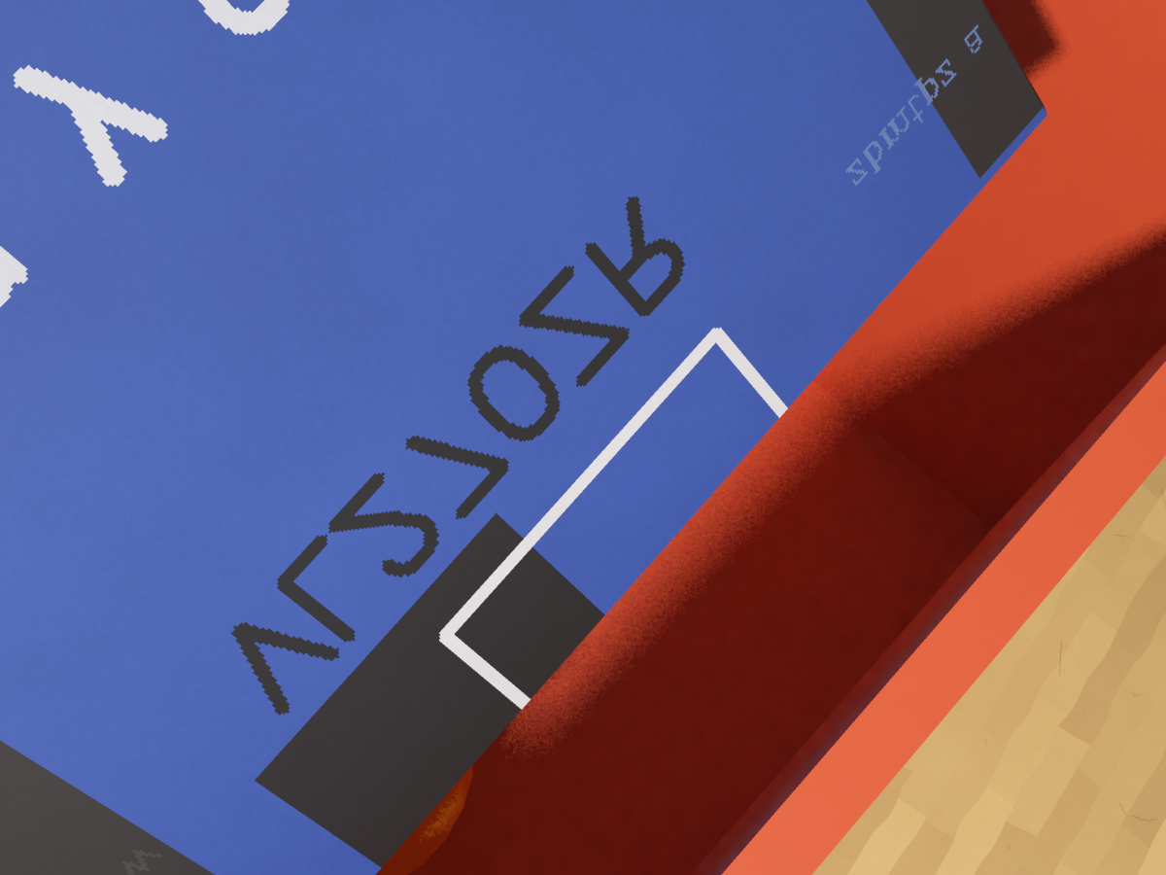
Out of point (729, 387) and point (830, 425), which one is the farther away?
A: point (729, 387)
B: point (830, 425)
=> B
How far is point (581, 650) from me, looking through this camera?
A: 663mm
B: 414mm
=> B
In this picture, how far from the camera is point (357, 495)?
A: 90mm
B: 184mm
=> B
